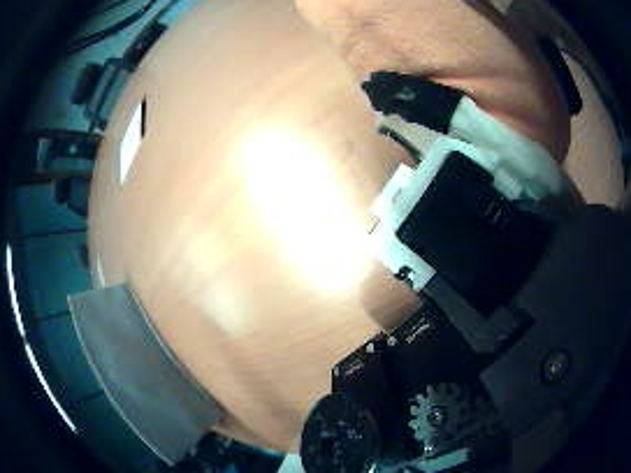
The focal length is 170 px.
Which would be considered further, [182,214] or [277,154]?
[182,214]

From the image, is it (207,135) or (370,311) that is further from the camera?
(207,135)

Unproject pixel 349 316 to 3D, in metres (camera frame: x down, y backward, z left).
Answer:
(0.058, -0.118, -0.024)

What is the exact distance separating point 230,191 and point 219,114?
0.276 ft

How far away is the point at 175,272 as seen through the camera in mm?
175

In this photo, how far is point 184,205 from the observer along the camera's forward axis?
15.7cm

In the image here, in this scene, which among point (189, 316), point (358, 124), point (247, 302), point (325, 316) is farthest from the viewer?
point (189, 316)

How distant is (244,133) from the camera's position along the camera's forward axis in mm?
127

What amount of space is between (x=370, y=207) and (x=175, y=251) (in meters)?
0.211

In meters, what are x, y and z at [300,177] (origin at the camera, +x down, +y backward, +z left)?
(-0.041, -0.117, 0.011)

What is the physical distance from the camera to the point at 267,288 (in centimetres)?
13.5

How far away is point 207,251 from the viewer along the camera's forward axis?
0.152m

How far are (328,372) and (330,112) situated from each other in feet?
0.679

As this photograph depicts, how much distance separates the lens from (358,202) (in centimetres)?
10.8

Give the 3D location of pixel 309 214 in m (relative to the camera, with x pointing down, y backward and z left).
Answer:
(-0.015, -0.118, 0.004)

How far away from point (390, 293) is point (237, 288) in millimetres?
124

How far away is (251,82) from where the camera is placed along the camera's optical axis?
0.399 ft

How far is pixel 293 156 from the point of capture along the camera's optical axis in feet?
0.385

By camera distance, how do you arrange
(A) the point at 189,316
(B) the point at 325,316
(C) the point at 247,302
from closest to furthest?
(B) the point at 325,316
(C) the point at 247,302
(A) the point at 189,316

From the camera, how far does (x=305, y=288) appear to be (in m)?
0.125

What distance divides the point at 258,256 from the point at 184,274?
11.3 cm

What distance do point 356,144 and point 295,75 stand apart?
0.085 m

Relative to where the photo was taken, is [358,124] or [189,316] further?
[189,316]
